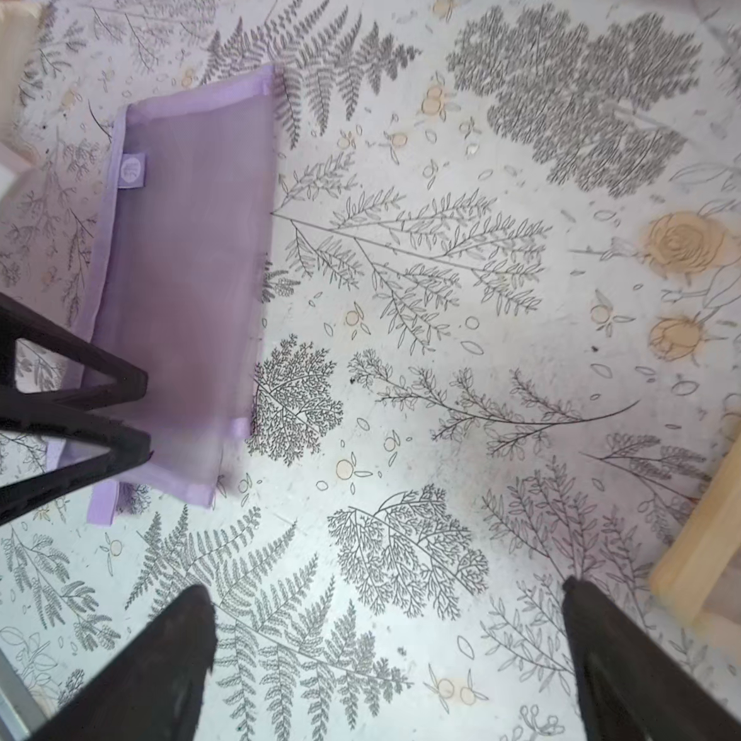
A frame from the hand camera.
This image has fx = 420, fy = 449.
To be in line with the pencil pouch, the fingertips should slide 12.3 cm left.
For the arm to point straight at the pencil pouch, its up/down shift in the gripper's own frame is 1.7 cm up.
The forward offset of the pencil pouch from the gripper's fingertips along the gripper's pointing direction is 19.3 cm.
